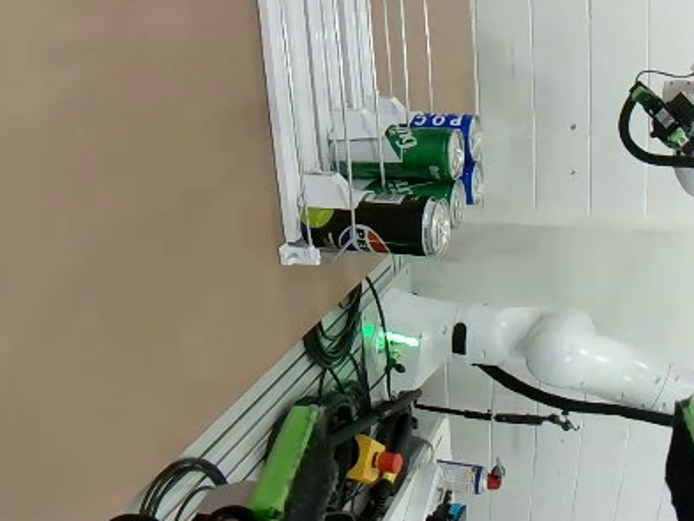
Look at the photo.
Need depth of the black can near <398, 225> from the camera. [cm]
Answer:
About 56.4 cm.
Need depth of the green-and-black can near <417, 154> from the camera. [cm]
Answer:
About 62.3 cm.
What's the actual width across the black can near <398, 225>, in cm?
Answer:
That'd be about 5.1 cm.
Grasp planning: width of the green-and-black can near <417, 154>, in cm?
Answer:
It's about 5.3 cm across.
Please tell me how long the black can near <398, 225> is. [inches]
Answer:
My estimate is 5.4 in.
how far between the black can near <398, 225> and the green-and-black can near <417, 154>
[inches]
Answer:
About 3.6 in apart.
